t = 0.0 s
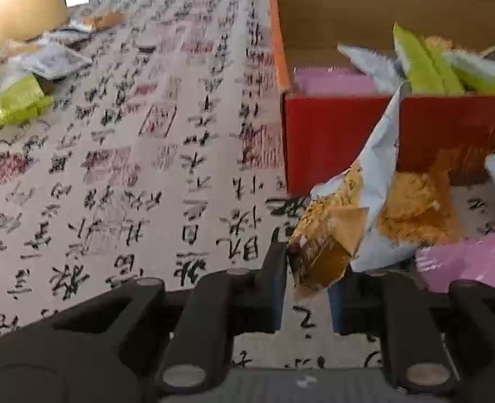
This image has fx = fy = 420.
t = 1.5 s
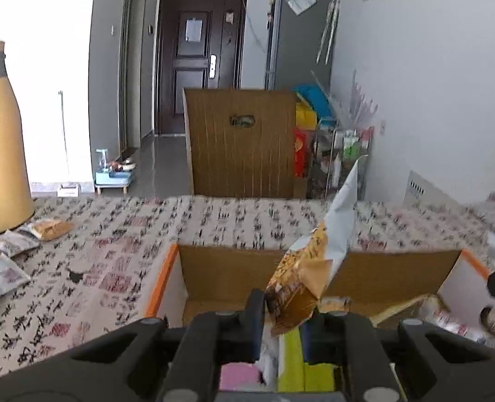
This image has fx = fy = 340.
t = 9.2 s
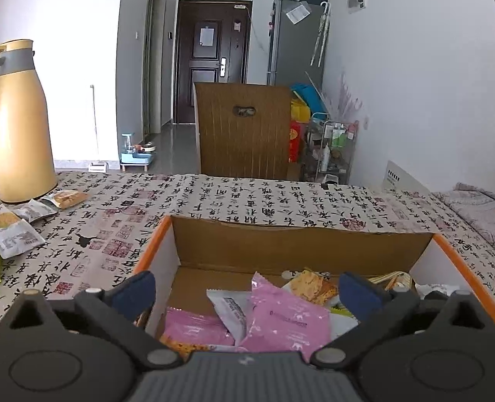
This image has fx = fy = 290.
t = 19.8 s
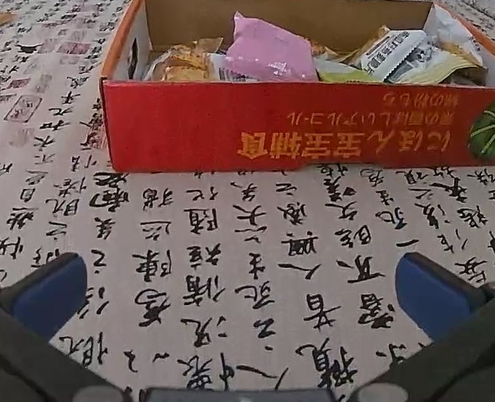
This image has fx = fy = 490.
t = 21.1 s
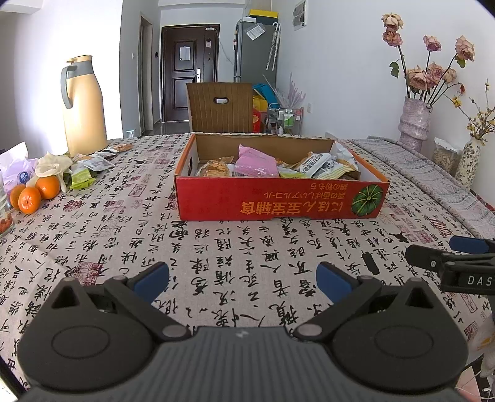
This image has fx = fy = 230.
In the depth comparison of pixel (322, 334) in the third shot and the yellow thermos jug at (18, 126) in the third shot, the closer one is pixel (322, 334) in the third shot.
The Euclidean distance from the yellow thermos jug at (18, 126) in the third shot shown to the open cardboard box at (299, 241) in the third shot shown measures 50.9 cm.
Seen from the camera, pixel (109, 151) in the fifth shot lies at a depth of 57.4 cm.
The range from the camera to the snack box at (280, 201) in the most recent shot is 31.6 cm.
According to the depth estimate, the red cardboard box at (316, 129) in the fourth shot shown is 31.4 cm from the camera.
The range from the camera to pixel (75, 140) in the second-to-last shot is 35.5 cm.
